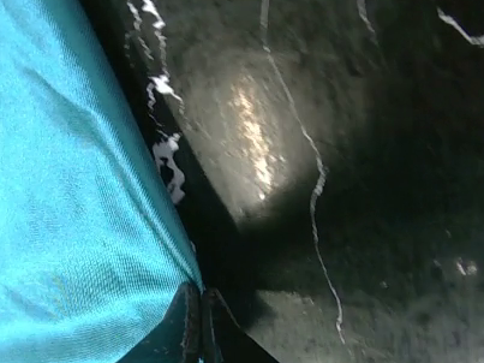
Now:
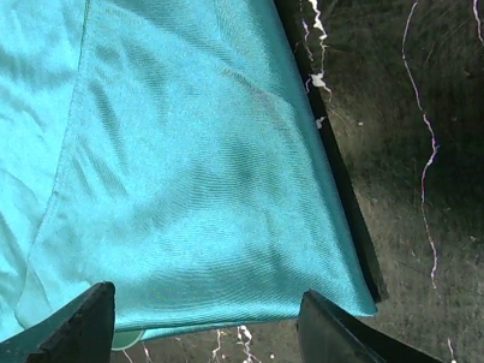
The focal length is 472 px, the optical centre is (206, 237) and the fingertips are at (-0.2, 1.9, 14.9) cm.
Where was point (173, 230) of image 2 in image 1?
[17, 277]
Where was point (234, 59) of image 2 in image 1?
[32, 53]
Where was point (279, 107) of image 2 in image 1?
[91, 117]
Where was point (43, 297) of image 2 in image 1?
out of view
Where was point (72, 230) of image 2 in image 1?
out of view
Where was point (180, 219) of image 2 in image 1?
[22, 264]
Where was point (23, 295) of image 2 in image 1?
out of view
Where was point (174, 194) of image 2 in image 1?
[12, 231]
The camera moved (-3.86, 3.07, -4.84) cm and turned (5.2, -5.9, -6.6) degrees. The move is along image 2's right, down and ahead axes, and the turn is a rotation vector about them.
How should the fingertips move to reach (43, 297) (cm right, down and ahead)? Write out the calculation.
Match in image 1: out of view, so can't triangulate
Estimated depth ≈ 31.2 cm
Right of the camera = (x - centre x) · depth / focal length = (43 - 206) · 31.2 / 472 = -10.8 cm
Down from the camera = (y - centre y) · depth / focal length = (297 - 237) · 31.2 / 472 = 4.0 cm
Offset = (right, down, depth) - fingertips = (-10.8, 4.0, 31.2) - (-0.2, 1.9, 14.9) = (-10.6, 2.1, 16.3) cm
Would closing now pinch that exact spot? no
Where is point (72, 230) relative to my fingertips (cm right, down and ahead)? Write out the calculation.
Match in image 1: out of view, so can't triangulate
Estimated depth ≈ 28.7 cm
Right of the camera = (x - centre x) · depth / focal length = (72 - 206) · 28.7 / 472 = -8.1 cm
Down from the camera = (y - centre y) · depth / focal length = (230 - 237) · 28.7 / 472 = -0.4 cm
Offset = (right, down, depth) - fingertips = (-8.1, -0.4, 28.7) - (-0.2, 1.9, 14.9) = (-7.9, -2.3, 13.8) cm
Would closing now pinch that exact spot? no
